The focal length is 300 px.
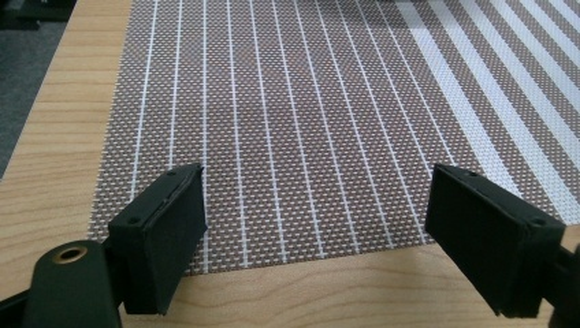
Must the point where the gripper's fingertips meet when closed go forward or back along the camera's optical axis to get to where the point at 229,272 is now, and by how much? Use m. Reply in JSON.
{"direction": "back", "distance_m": 0.018}

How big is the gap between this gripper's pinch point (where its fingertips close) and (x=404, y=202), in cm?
3.5

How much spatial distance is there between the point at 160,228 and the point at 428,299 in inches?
3.40

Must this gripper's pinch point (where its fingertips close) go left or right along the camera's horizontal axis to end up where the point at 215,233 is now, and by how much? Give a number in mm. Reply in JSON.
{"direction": "left", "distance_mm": 35}

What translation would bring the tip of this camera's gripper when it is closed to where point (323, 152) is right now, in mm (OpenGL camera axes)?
(4, 12, -8)

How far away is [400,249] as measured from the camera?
10.5 centimetres

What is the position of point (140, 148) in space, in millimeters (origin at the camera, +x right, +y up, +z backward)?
(-58, 6, -115)

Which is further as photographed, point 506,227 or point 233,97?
point 233,97

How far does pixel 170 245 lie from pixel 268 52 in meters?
0.110

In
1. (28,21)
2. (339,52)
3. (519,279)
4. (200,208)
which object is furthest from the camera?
(28,21)

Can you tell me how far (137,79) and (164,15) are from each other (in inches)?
1.82

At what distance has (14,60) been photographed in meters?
0.971

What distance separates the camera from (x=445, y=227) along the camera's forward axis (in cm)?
8.5

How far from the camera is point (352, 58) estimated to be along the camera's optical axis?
0.152 meters

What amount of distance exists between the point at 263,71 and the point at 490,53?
0.129 metres

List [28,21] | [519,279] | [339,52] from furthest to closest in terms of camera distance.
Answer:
[28,21] → [339,52] → [519,279]

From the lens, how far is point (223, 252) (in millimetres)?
99

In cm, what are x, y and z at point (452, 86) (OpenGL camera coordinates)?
(8.2, 3.9, -14.9)

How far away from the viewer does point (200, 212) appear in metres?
0.089

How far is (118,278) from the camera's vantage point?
0.062 m

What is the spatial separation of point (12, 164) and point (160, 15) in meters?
0.097

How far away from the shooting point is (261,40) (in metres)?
0.152

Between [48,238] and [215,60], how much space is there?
9.7 cm

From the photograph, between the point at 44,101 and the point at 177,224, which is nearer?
the point at 177,224

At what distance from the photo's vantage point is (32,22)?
3.484 ft

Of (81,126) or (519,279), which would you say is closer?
(519,279)

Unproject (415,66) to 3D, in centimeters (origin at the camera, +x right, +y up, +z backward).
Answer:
(6.5, 5.1, -15.4)
